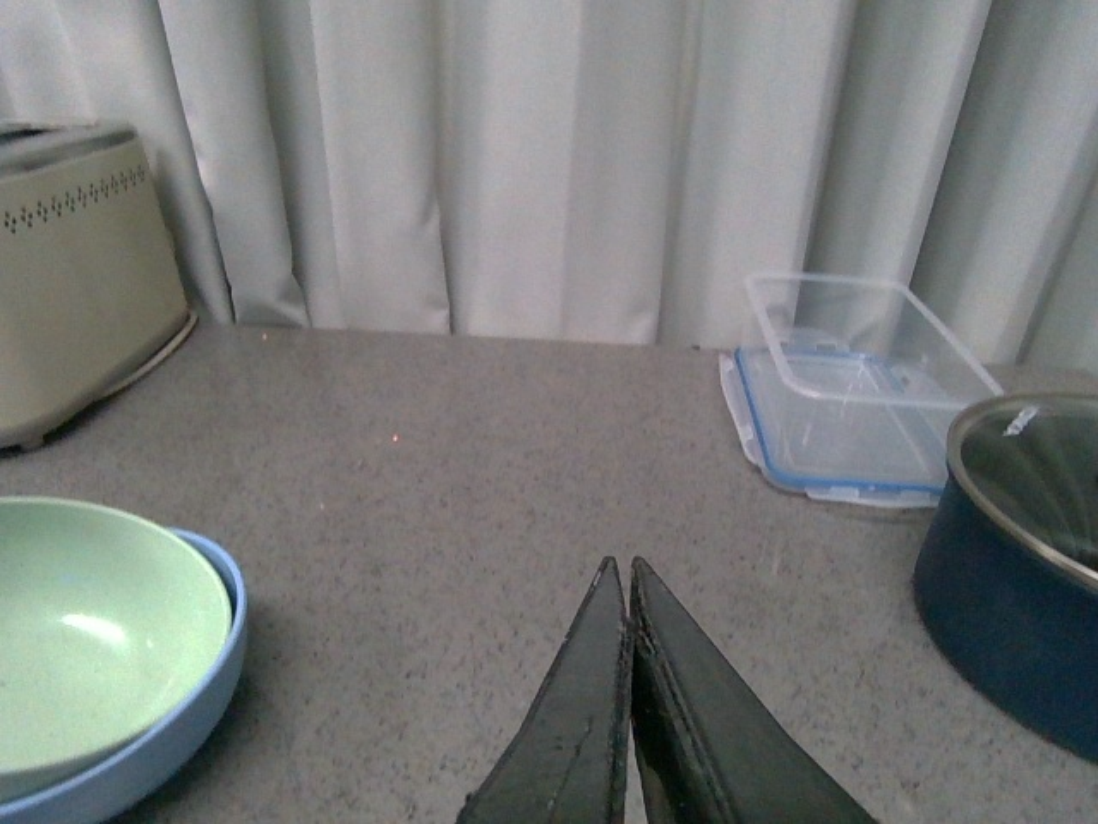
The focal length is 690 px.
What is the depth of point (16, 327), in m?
0.455
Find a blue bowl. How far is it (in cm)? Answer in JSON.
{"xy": [108, 788], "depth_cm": 22.4}
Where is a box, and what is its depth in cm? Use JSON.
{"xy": [810, 407], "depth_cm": 42.0}
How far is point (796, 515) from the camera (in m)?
0.425
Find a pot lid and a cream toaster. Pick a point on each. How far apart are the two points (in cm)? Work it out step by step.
Pot lid: at (1023, 450), depth ≈ 34.4 cm
Cream toaster: at (93, 301), depth ≈ 52.2 cm
Offset across the image ≈ 60.2 cm
Depth offset = 52.2 - 34.4 = 17.8 cm
Straight-line distance = √(offset across the image² + depth offset²) = √(60.2² + 17.8²) = 62.8 cm
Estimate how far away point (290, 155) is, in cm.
59.6
